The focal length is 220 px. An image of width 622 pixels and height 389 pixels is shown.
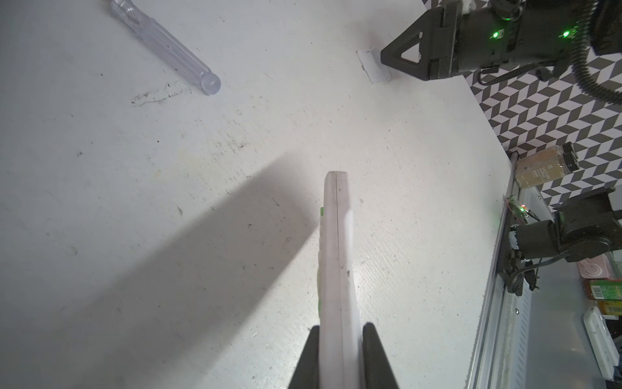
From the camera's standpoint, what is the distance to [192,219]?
6.03 inches

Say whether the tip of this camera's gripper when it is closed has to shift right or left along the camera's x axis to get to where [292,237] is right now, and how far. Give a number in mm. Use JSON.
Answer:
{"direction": "left", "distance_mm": 35}

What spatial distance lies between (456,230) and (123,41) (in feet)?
1.355

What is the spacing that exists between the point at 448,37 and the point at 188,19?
26.7 cm

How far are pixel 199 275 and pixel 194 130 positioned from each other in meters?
0.103

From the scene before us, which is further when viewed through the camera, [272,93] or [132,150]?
[272,93]

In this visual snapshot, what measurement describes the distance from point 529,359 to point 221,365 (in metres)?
0.476

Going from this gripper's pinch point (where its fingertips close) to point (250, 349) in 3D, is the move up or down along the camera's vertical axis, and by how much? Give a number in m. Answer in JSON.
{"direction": "down", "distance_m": 0.039}

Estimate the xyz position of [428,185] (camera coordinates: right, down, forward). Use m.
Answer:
(0.143, -0.037, 0.330)

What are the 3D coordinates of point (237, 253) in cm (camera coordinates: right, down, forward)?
(-7.2, 3.1, 16.3)

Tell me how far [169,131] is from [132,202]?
0.054m

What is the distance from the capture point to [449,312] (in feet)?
0.927

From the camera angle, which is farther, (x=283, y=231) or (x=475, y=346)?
(x=475, y=346)

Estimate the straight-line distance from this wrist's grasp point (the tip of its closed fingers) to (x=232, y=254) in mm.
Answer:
102

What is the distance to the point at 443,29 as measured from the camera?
0.251 metres

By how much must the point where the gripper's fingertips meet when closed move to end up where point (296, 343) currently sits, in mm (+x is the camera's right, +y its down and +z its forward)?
(-28, 45, 76)

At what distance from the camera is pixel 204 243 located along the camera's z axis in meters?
0.153

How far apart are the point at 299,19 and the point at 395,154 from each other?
0.196m

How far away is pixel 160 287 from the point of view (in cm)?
13.5

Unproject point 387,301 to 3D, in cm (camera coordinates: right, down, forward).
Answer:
(5.6, 8.9, 23.1)

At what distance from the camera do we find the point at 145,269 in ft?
0.436

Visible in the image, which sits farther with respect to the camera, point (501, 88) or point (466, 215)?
point (501, 88)

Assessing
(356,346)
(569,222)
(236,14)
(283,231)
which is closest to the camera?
(356,346)

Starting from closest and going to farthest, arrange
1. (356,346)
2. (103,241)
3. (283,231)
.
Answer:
(356,346) → (103,241) → (283,231)

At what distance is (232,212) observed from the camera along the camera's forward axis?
0.552 feet

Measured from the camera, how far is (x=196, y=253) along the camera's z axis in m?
0.149

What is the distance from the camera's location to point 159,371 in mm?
125
